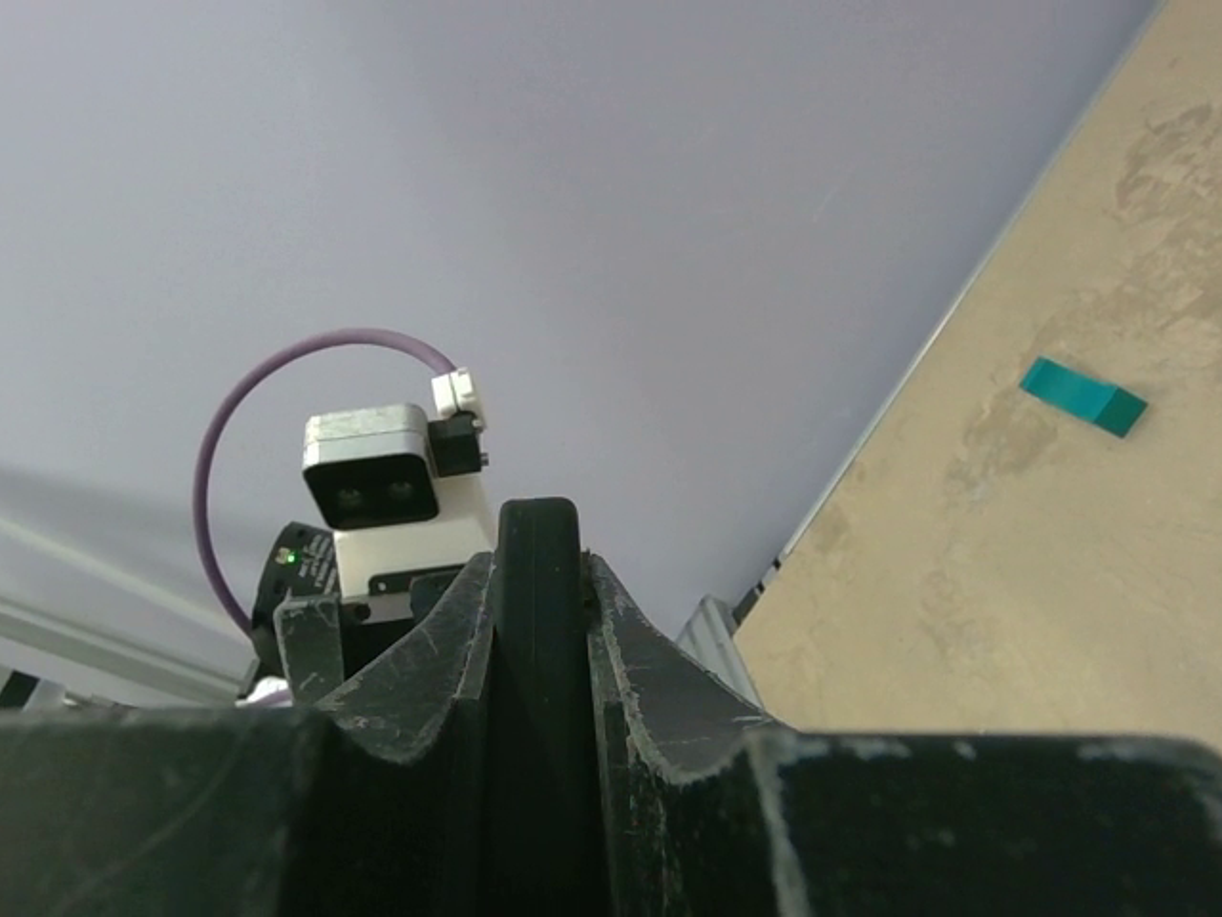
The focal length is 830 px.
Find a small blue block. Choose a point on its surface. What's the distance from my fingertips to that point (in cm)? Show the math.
Where the fingertips would meet: pixel (539, 617), depth ≈ 14.8 cm
Small blue block: pixel (1098, 402), depth ≈ 49.1 cm
Ahead = object depth − fingertip depth = 49.1 − 14.8 = 34.3 cm
Right of the fingertips ≈ 33.0 cm
Down from the fingertips ≈ -6.7 cm
Straight-line distance = √(ahead² + right² + down²) = √(34.3² + 33.0² + (-6.7)²) = 48.1 cm
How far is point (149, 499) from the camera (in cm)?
87.4
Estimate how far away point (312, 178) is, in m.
0.71
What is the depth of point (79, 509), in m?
0.89
